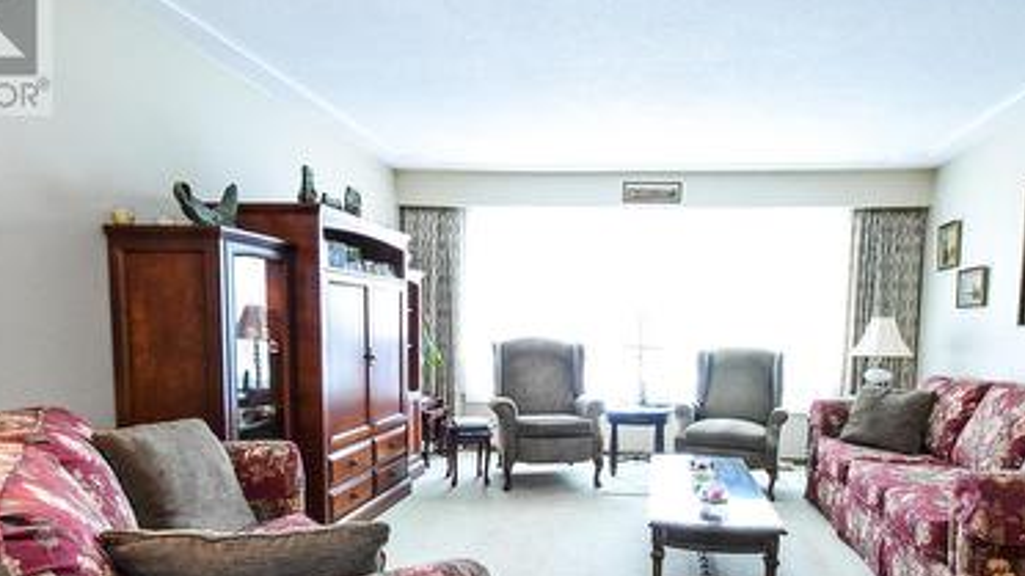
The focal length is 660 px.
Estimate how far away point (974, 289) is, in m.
4.484
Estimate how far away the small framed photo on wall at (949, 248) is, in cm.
487.5
